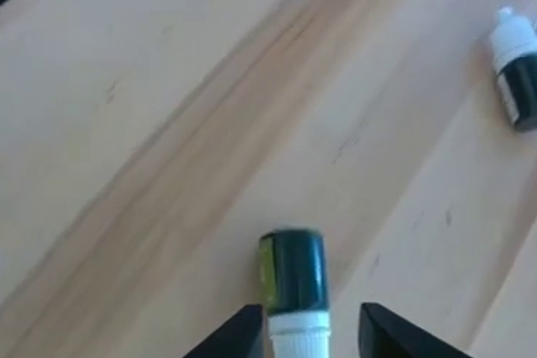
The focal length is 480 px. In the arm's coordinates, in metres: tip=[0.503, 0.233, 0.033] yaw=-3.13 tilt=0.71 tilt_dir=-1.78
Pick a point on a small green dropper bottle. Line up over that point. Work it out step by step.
Small green dropper bottle: at (294, 276)
Where the gripper would land: (302, 342)
Gap right in the picture ≈ -0.003 m
Gap up in the picture ≈ 0.017 m
Picture right, in the arm's axes = (cos(yaw), sin(yaw)) = (cos(-3.13), sin(-3.13)) = (-1.000, -0.012)
Picture up, in the arm's axes = (-sin(yaw), cos(yaw)) = (0.012, -1.000)
Move = gap right × picture right + gap up × picture up = -0.003 × (-1.000, -0.012) + 0.017 × (0.012, -1.000) = (0.003, -0.017) m
New position = tip + move = (0.503, 0.233) + (0.003, -0.017) = (0.506, 0.216) m
Distance to move = √(0.003² + (-0.017)²) = 0.017 m
Lined up to begin with (within 0.02 m)? 0.017 < 0.02, so yes
